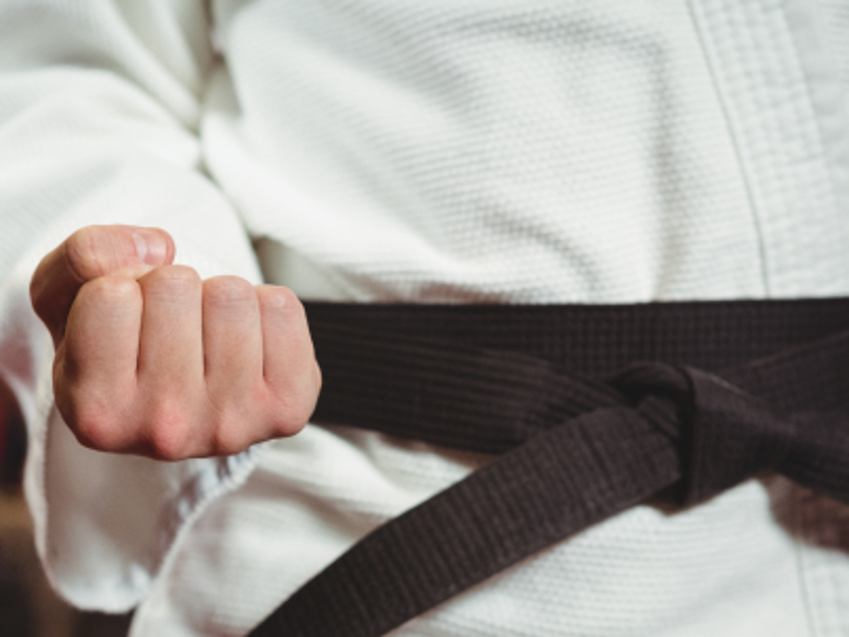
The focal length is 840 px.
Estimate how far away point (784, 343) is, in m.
0.327
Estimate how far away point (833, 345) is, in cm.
32.5
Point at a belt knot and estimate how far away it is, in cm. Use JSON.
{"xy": [709, 427], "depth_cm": 30.2}
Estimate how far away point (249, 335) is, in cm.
20.8
